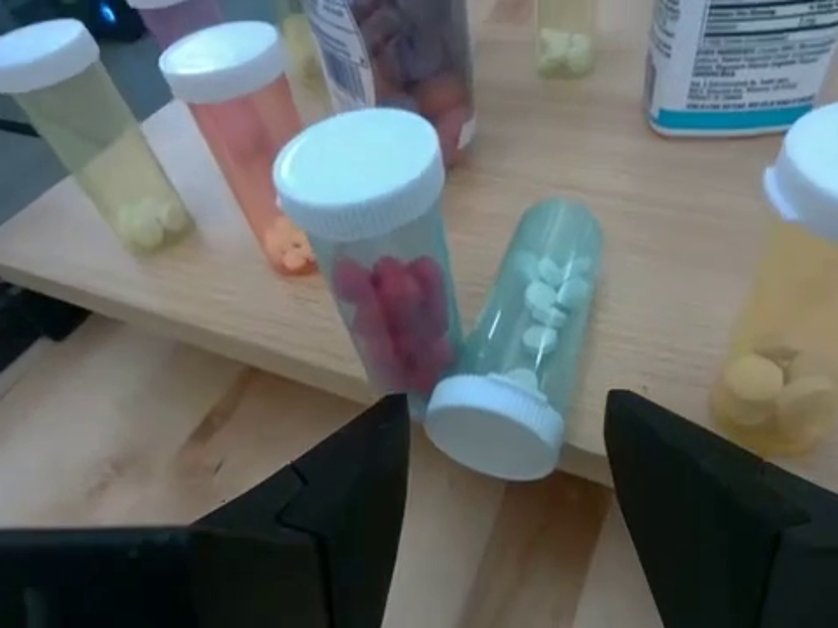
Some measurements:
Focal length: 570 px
The white bottle lies ahead of the gripper tips, along the gripper axis, by 78 millimetres.
In the photo, the white bottle is found to the right of the gripper.
The end effector points straight at the orange vial after shifting 58 millimetres to the left and 65 millimetres up.
